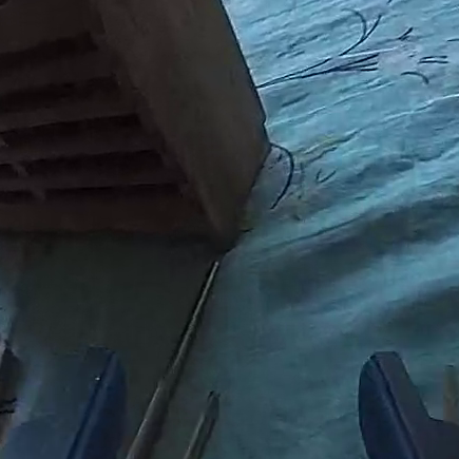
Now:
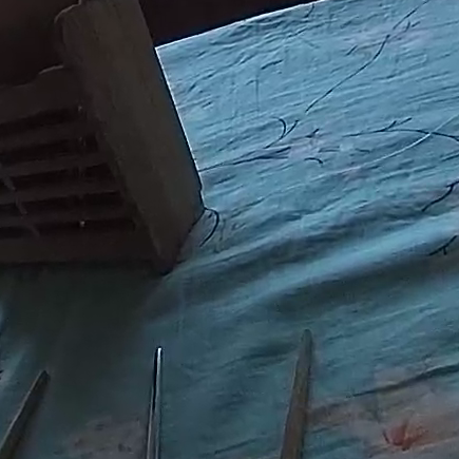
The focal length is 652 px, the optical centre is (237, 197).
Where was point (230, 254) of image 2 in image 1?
[320, 225]
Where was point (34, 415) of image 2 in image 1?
out of view
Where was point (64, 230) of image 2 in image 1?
[82, 195]
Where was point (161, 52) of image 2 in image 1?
out of view
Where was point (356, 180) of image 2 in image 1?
out of view
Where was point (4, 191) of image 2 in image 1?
out of view
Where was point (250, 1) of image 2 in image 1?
out of view
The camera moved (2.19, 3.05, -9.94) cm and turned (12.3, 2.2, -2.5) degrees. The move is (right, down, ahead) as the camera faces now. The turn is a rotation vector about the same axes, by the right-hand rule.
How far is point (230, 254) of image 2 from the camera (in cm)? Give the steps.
Same point in image 1: (320, 225)
Lens distortion: small
Without the rotation = (320, 225) rotated by (-12.3, -2.2, 2.5) degrees = (292, 372)
Parallax in y = 372 - 254 = 118 px
Pixels from centre = 372 - 197 = 175 px
Depth = (focal length * move down - pixels from centre * move ahead) / parallax = (652 * 3.05 - 175 * (-9.94)) / 118 = (1988.6 - (-1739.5)) / 118 = 3728.1 / 118 = 31.6 cm
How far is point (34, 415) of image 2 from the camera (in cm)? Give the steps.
Same point in image 1: out of view, so can't triangulate
Depth by eye ≈ 26.3 cm
